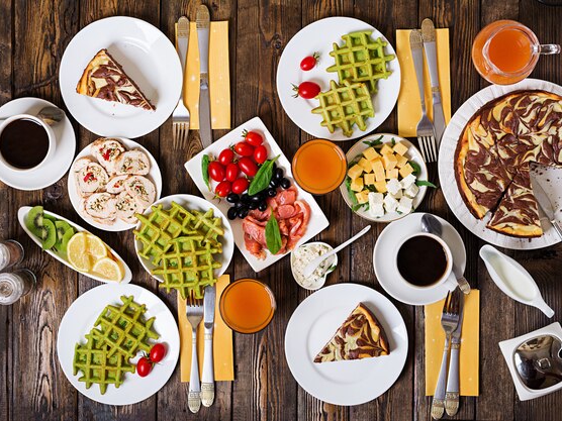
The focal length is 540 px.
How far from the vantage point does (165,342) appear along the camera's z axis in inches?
90.3

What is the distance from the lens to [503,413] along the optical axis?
2305mm

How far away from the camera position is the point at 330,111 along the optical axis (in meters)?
2.22

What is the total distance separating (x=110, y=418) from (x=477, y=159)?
189 cm

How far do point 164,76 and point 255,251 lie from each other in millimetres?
842

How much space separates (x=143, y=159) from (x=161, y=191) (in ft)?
0.51

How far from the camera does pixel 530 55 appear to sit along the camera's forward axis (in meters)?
2.15

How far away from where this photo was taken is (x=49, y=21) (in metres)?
2.37

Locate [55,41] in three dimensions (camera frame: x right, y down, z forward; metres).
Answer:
(-0.99, -0.74, 2.36)

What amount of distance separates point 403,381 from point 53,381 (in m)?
1.52

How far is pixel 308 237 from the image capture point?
2231mm

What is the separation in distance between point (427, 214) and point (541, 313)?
2.23 ft

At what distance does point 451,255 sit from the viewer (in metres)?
2.10

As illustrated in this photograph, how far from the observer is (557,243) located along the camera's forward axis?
2.30m

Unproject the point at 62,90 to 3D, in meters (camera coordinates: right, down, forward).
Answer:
(-0.92, -0.51, 2.28)

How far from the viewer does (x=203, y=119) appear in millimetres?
2285

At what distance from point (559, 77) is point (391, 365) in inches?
55.7

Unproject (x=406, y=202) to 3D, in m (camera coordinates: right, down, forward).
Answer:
(0.51, -0.03, 2.17)
